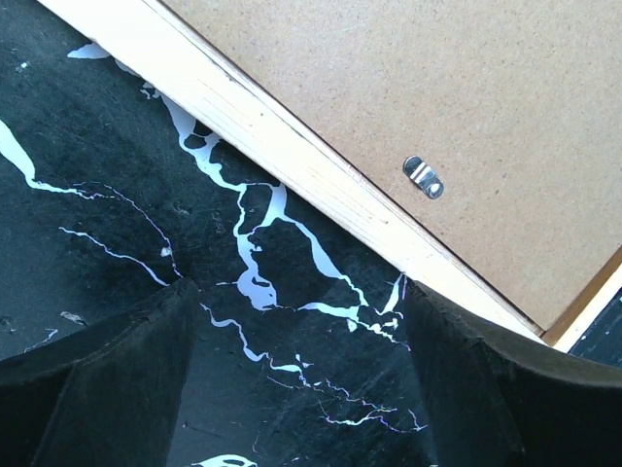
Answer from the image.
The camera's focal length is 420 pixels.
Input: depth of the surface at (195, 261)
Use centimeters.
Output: about 14.7 centimeters
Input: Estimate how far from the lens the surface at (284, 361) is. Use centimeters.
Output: about 17.9 centimeters
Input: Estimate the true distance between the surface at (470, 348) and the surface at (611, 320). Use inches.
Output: about 10.2 inches
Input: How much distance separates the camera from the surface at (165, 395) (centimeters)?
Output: about 11.4 centimeters
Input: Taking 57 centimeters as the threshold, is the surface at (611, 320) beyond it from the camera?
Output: no
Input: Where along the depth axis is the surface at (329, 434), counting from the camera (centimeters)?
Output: about 20.7 centimeters
